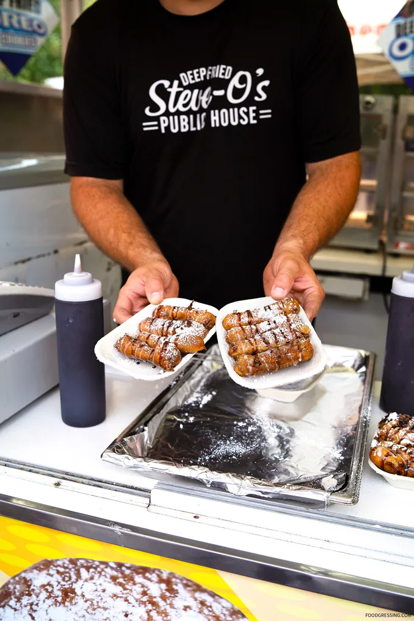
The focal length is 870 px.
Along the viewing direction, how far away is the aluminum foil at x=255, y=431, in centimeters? about 122.7 cm
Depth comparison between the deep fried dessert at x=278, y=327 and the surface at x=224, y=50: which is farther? the surface at x=224, y=50
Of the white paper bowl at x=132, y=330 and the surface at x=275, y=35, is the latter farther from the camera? yes
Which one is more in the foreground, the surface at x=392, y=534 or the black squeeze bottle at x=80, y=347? the surface at x=392, y=534
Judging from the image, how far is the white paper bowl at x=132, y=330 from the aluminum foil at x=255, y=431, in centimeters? about 22.7 cm
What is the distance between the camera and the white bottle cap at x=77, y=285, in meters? about 1.194 m
